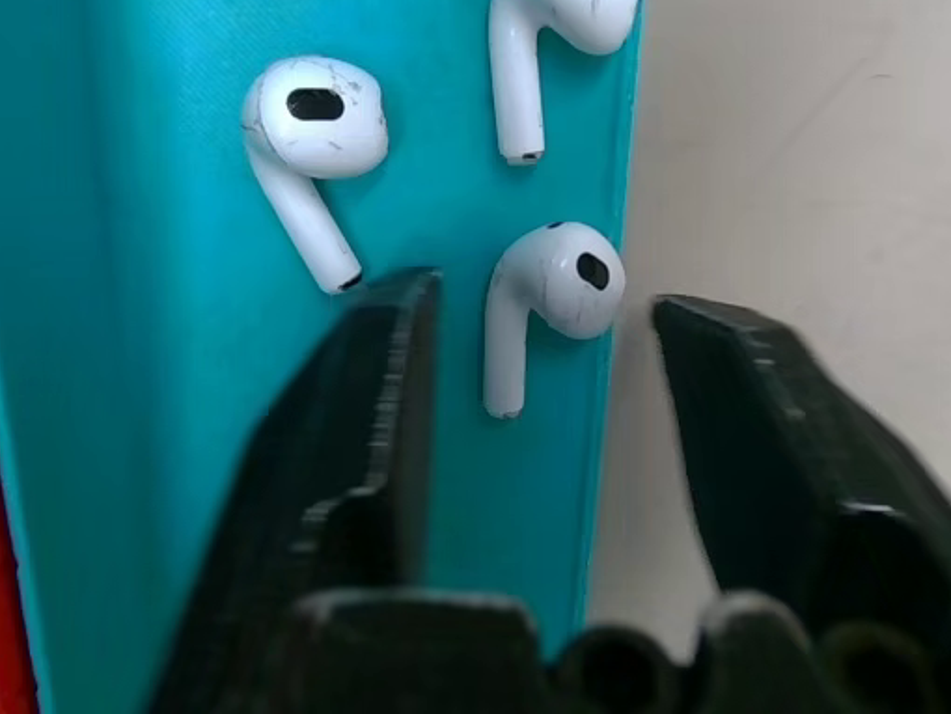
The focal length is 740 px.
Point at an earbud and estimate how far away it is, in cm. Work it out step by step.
Position in the image: (314, 122)
Opposite edges: (303, 58), (340, 292)
Apparent span = √((340 − 303)² + (292 − 58)²) = 237 px
Real span ≈ 3.0 cm
Distance = focal length × real span ÷ apparent span = 740 × 3.0 ÷ 237 = 9.4 cm
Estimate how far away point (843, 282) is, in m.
0.116
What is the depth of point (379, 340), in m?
0.085
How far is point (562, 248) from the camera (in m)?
0.096
